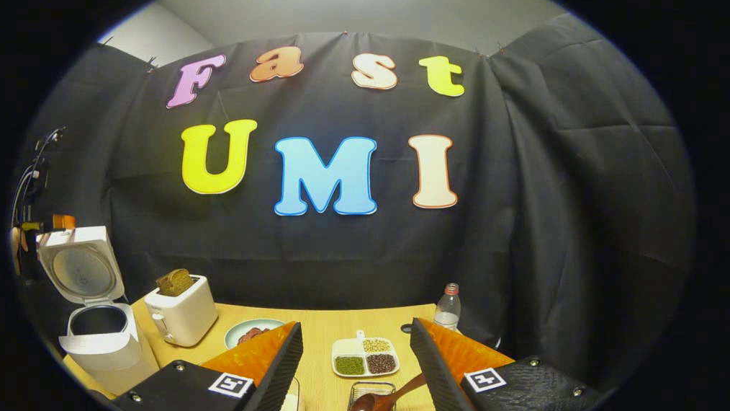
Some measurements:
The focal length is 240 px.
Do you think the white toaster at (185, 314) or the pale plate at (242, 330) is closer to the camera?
Closer: the white toaster
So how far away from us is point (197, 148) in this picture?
Point (197, 148) sits about 68.6 cm away.
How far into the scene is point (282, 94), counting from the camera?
76.2 cm.
